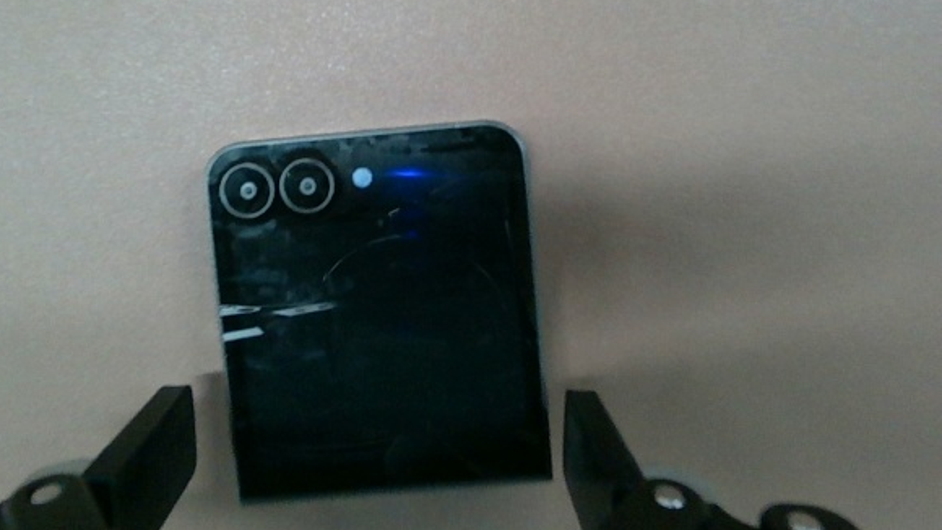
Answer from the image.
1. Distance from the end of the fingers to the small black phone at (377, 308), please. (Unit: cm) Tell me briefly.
Looks like 3.5 cm.
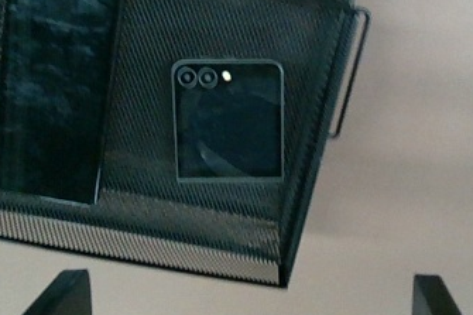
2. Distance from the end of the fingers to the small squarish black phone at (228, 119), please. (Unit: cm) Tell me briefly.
Looks like 19.7 cm.
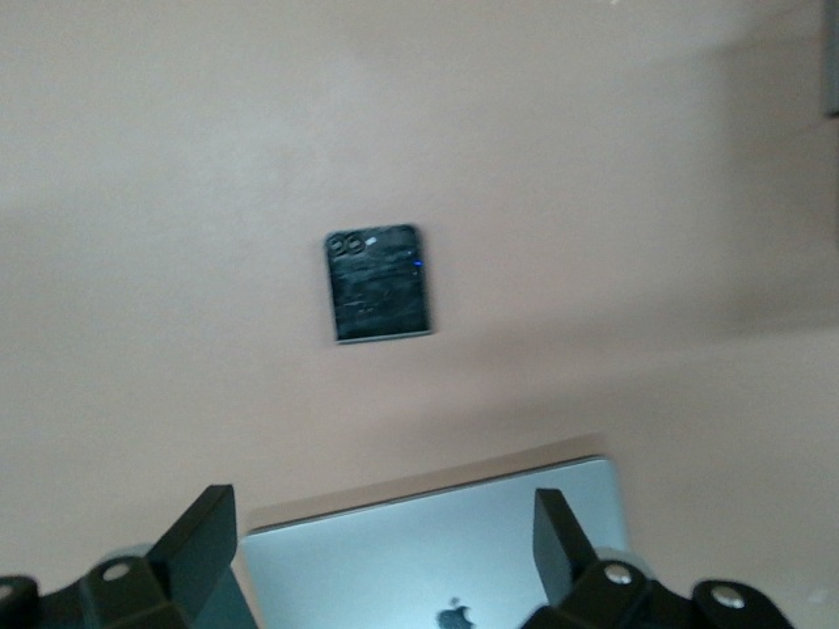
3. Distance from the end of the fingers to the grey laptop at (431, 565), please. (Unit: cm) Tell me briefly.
Looks like 28.3 cm.
